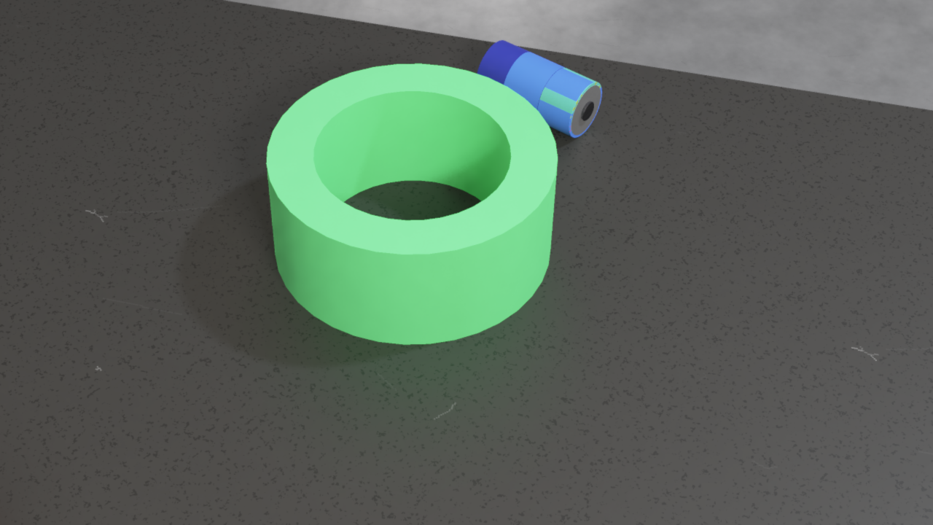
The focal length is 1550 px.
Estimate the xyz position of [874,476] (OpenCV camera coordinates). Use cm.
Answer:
(14.5, 7.6, 55.1)

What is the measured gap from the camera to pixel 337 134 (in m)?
0.620

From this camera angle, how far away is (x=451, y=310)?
0.582m

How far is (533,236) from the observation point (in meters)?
0.586

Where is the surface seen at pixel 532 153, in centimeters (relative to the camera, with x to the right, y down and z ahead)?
(2.5, -4.2, 59.9)

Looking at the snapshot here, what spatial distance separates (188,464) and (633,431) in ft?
0.524

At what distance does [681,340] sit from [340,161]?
15.5cm

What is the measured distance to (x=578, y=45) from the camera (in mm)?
1847

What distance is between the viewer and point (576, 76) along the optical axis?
66.9 cm

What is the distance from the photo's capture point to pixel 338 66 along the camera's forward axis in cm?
71.3

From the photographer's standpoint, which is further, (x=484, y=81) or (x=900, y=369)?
(x=484, y=81)

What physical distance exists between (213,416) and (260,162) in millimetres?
141

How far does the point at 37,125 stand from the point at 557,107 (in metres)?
0.227

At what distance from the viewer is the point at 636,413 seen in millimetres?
570

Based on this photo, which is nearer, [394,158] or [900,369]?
[900,369]

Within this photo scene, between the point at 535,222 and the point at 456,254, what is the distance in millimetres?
37

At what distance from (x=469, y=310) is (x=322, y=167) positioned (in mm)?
87

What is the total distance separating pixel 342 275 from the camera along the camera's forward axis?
1.883 feet

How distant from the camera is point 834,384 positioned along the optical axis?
0.581 metres

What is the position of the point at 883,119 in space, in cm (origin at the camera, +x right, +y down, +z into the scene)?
(18.6, -6.4, 69.3)
